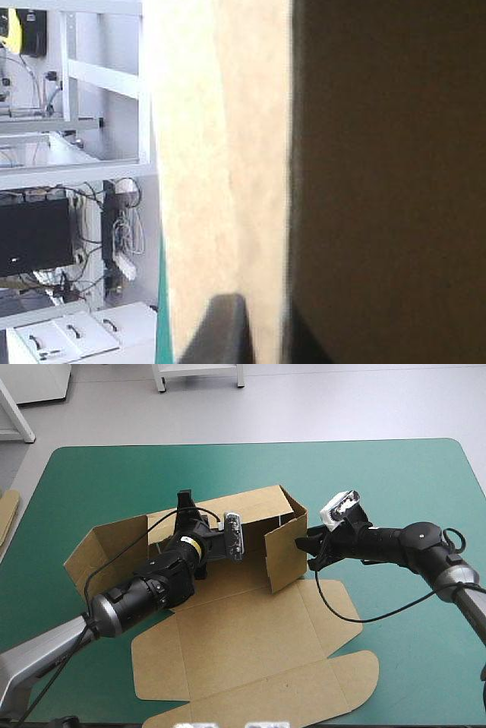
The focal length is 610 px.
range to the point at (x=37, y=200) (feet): 9.2
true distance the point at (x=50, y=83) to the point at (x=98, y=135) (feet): 2.1
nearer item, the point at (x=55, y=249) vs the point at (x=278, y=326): point at (x=278, y=326)
